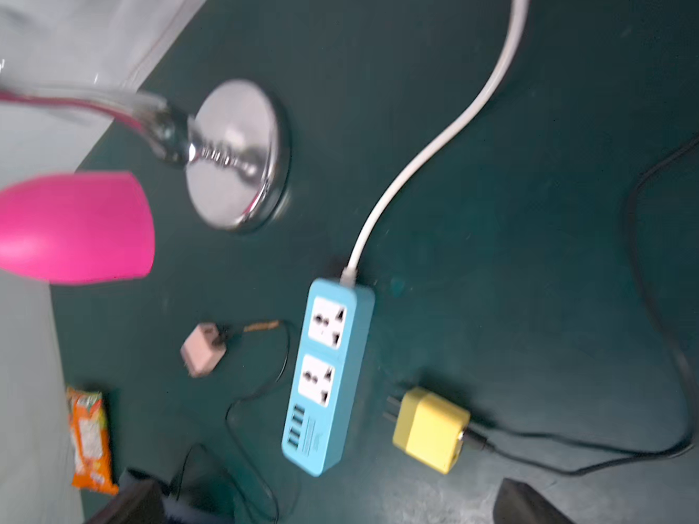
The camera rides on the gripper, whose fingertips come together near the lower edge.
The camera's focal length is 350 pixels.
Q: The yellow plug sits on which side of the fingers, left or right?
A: right
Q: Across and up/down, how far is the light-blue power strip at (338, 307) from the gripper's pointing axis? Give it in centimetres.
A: 1.7 centimeters right, 4.5 centimeters down
